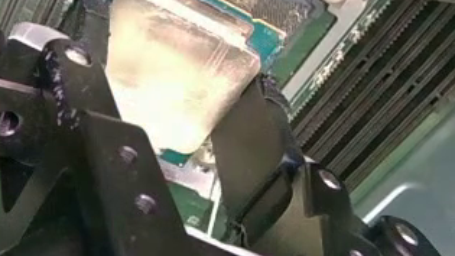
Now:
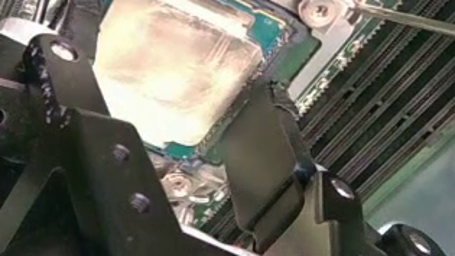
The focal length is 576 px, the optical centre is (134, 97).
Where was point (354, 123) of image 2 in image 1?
[368, 92]
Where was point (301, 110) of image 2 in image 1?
[319, 81]
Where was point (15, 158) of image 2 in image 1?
moved
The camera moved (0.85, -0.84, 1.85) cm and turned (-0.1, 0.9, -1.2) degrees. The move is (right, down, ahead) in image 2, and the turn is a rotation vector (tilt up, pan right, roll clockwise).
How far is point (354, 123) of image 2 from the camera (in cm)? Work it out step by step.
In image 1: (368, 92)
Lens distortion: small
Without the rotation = (368, 92) rotated by (0.1, -0.9, 1.2) degrees = (358, 96)
Disparity in y = 96 − 123 = -27 px
Pixels from centre = 96 − 97 = -1 px
Depth = (focal length × move down − pixels from centre × move ahead) / disparity = (576 × (-0.84) − (-1) × 1.85) / (-27) = (-483.84 − (-1.85)) / (-27) = -481.99 / (-27) = 17.9 cm
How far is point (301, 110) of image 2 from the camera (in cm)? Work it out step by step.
In image 1: (319, 81)
Lens distortion: small
Without the rotation = (319, 81) rotated by (0.1, -0.9, 1.2) degrees = (309, 84)
Disparity in y = 84 − 110 = -26 px
Pixels from centre = 84 − 97 = -13 px
Depth = (focal length × move down − pixels from centre × move ahead) / disparity = (576 × (-0.84) − (-13) × 1.85) / (-26) = (-483.84 − (-24.05)) / (-26) = -459.79 / (-26) = 17.7 cm
